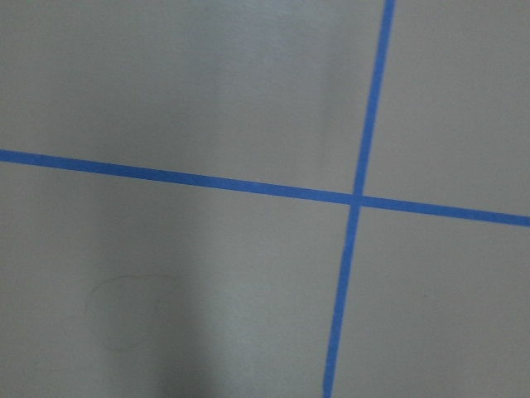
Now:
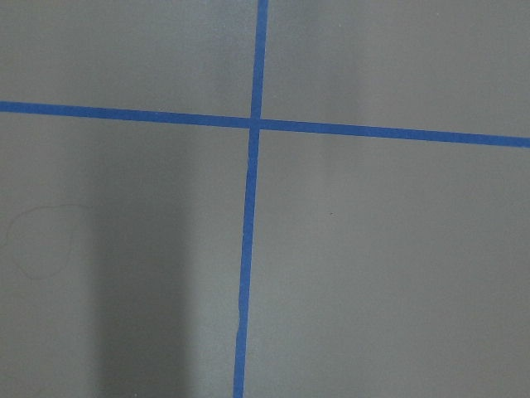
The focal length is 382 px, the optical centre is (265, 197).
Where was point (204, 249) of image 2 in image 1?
[293, 327]
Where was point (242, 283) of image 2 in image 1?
[328, 363]
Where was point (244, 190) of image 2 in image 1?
[339, 268]
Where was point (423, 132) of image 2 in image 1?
[522, 219]
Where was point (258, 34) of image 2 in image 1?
[368, 106]
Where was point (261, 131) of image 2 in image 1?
[361, 208]
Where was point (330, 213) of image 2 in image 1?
[423, 296]
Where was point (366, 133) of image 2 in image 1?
[466, 217]
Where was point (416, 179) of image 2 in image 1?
[510, 266]
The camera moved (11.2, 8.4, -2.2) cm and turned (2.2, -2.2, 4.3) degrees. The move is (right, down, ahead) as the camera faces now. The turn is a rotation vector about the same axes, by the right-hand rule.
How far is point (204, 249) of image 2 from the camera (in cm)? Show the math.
Same point in image 1: (293, 327)
Lens distortion: small
With the camera's turn undone = (293, 327) rotated by (-2.2, 2.2, -4.3) degrees = (319, 341)
Shift in x = 319 - 204 = 115 px
Pixels from centre = 319 - 265 = 54 px
Depth = (focal length * move right - pixels from centre * move ahead) / shift = (382 * 11.2 - 54 * (-2.2)) / 115 = (4278.4 - (-118.8)) / 115 = 4397.2 / 115 = 38.2 cm
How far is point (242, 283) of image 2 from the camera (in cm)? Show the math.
Same point in image 1: (328, 363)
Lens distortion: small
With the camera's turn undone = (328, 363) rotated by (-2.2, 2.2, -4.3) degrees = (358, 376)
Shift in x = 358 - 242 = 116 px
Pixels from centre = 358 - 265 = 93 px
Depth = (focal length * move right - pixels from centre * move ahead) / shift = (382 * 11.2 - 93 * (-2.2)) / 116 = (4278.4 - (-204.6)) / 116 = 4483 / 116 = 38.6 cm
